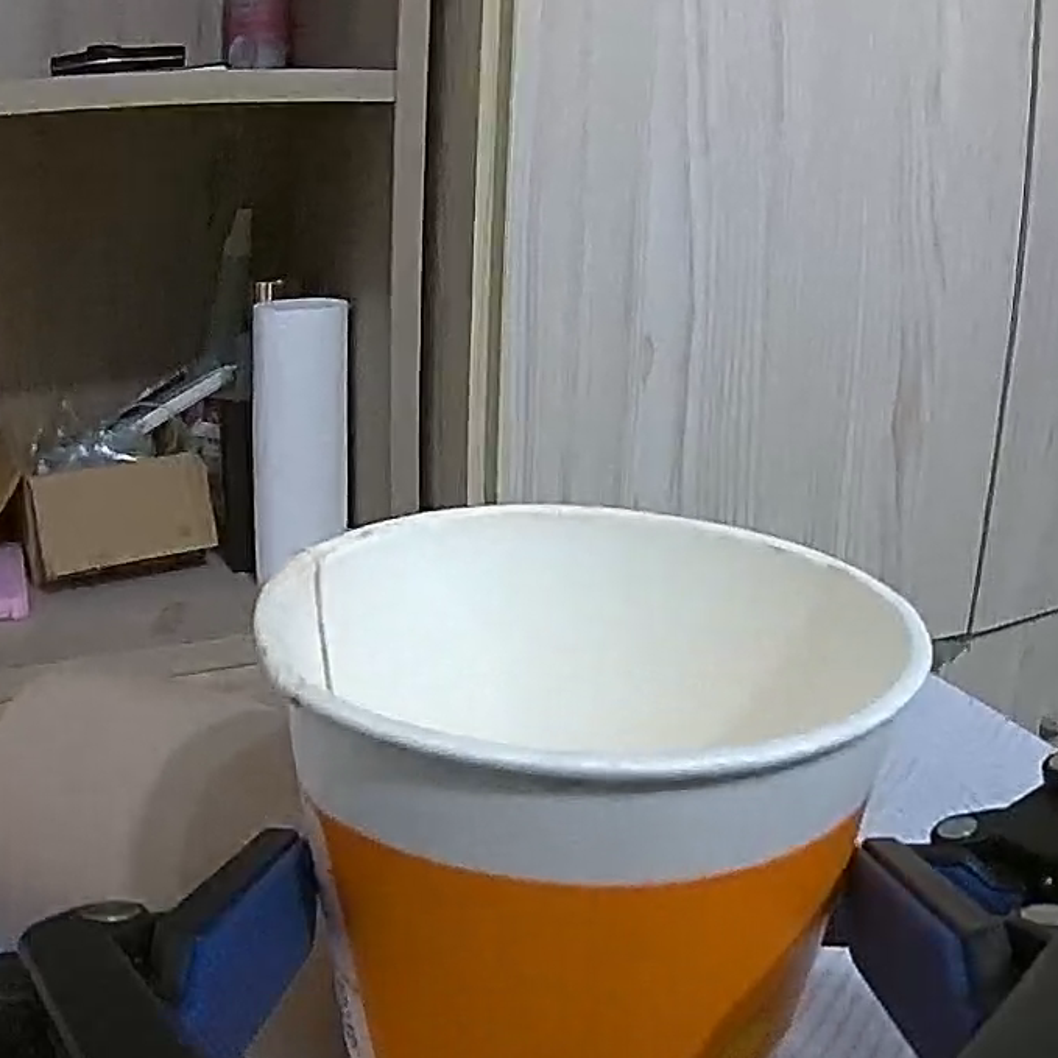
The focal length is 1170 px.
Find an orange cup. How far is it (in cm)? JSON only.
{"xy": [491, 857], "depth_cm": 12.2}
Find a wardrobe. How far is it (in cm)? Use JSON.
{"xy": [793, 237], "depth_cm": 64.2}
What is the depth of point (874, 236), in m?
0.668
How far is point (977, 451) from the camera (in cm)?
77.0
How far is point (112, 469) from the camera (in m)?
0.688
